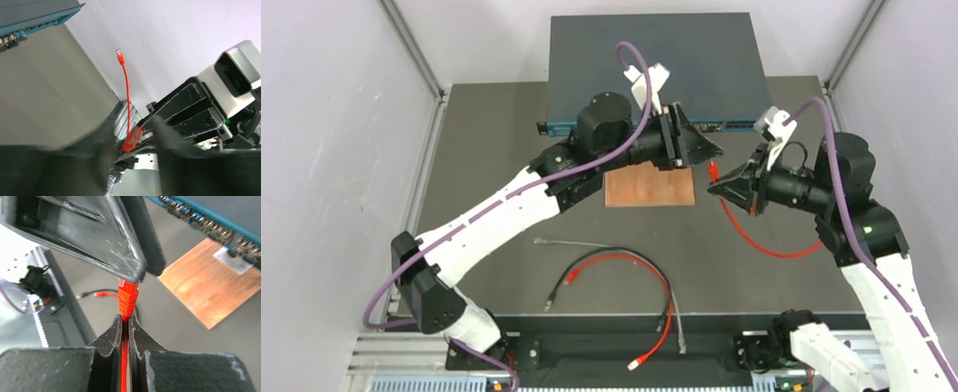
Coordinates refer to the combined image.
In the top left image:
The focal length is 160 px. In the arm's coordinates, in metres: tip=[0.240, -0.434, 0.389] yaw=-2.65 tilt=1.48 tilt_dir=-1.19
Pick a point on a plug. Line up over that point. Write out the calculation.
Plug: at (132, 139)
Where the gripper would land: (5, 161)
Offset right in the image ≈ 0.021 m
Offset up in the image ≈ -0.011 m, after correcting for the viewing angle (in raw pixels, the point is above the landing spot)
Image right, in the arm's axes = (cos(yaw), sin(yaw)) = (cos(-2.65), sin(-2.65)) = (-0.882, -0.472)
Image up, in the arm's axes = (-sin(yaw), cos(yaw)) = (0.472, -0.882)
Move = offset right × image right + offset up × image up = 0.021 × (-0.882, -0.472) + (-0.011) × (0.472, -0.882) = (-0.024, 0.000) m
Goal = tip + move = (0.240, -0.434) + (-0.024, 0.000) = (0.216, -0.434) m
Length of the move = √((-0.024)² + 0.000²) = 0.024 m
Already lined up (within 0.02 m)? 0.024 ≥ 0.02, so no
